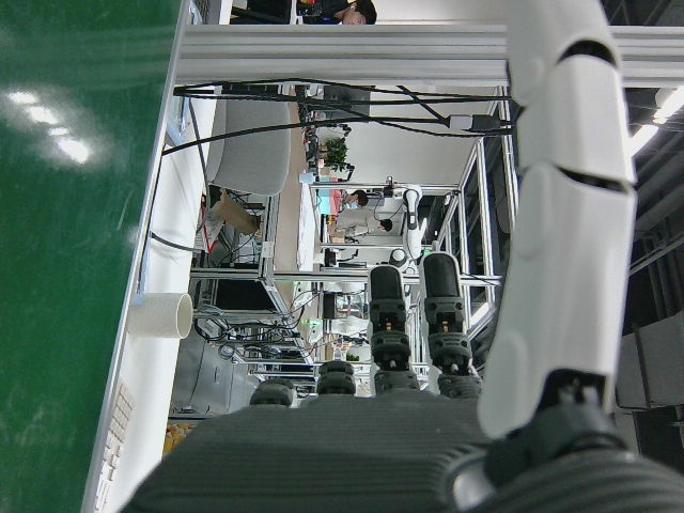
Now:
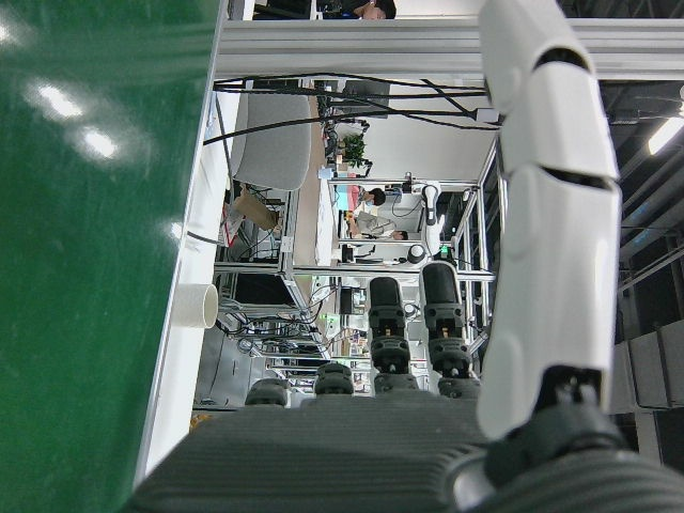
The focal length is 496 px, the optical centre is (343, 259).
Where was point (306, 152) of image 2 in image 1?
[285, 156]
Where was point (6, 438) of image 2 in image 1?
out of view
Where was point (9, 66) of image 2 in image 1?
out of view
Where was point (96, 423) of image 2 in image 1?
[32, 458]
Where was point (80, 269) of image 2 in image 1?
[8, 294]
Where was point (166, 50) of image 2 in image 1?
[115, 56]
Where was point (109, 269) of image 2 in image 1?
[46, 291]
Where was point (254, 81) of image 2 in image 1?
[227, 87]
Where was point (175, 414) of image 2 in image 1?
[149, 423]
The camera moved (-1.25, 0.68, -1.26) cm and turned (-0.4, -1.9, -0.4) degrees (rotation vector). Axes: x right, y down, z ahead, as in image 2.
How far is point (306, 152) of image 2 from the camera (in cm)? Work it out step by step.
Match in image 1: (285, 156)
Lens distortion: small
Without the rotation = (285, 156) rotated by (0.4, 1.9, 0.4) degrees = (302, 152)
Disparity in x = 302 − 306 = -4 px, too small to triangulate
Estimated depth ≈ 189.8 cm
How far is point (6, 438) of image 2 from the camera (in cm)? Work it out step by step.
Match in image 1: out of view, so can't triangulate
Estimated depth ≈ 16.4 cm
